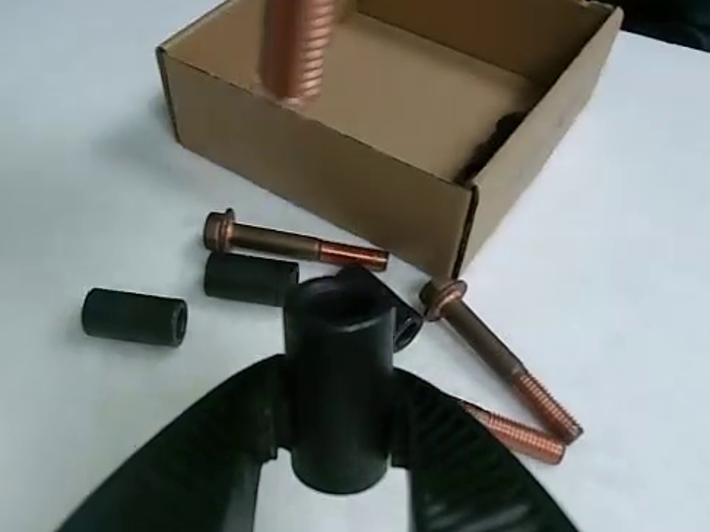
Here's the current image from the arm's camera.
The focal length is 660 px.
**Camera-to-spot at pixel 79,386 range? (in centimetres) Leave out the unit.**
23.3

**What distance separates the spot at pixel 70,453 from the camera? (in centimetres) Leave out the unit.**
21.7

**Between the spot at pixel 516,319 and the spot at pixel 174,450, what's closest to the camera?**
spot at pixel 174,450

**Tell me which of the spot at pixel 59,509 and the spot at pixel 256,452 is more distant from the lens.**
spot at pixel 59,509

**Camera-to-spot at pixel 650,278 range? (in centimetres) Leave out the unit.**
28.8

